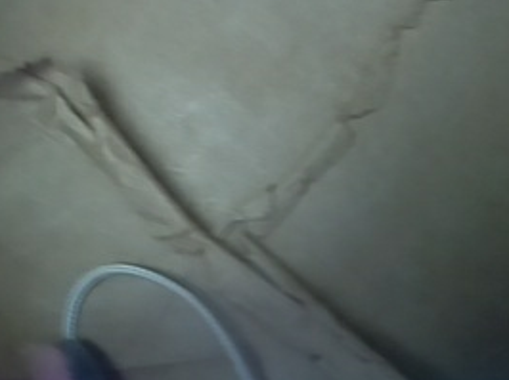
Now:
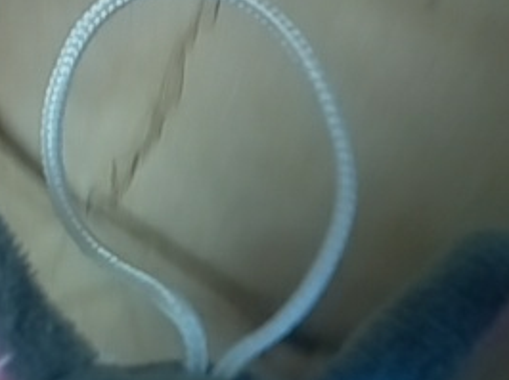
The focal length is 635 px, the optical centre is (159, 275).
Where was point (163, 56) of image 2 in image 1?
[361, 43]
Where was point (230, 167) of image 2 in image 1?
[432, 215]
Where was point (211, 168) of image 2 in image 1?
[404, 214]
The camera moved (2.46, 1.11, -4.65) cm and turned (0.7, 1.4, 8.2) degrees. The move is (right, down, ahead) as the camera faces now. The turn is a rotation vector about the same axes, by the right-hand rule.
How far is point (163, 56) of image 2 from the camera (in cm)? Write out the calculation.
Same point in image 1: (361, 43)
Lens distortion: small
Corrected for the turn = (361, 43) rotated by (-0.7, -1.4, -8.2) degrees = (309, 28)
Disparity in x = 309 − 163 = 146 px
Pixels from centre = 309 − 159 = 150 px
Depth = (focal length × move right − pixels from centre × move ahead) / disparity = (635 × 2.46 − 150 × (-4.65)) / 146 = (1562.1 − (-697.5)) / 146 = 2259.6 / 146 = 15.5 cm
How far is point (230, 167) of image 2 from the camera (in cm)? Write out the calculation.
Same point in image 1: (432, 215)
Lens distortion: small
Corrected for the turn = (432, 215) rotated by (-0.7, -1.4, -8.2) degrees = (403, 187)
Disparity in x = 403 − 230 = 173 px
Pixels from centre = 403 − 159 = 244 px
Depth = (focal length × move right − pixels from centre × move ahead) / disparity = (635 × 2.46 − 244 × (-4.65)) / 173 = (1562.1 − (-1134.6)) / 173 = 2696.7 / 173 = 15.6 cm
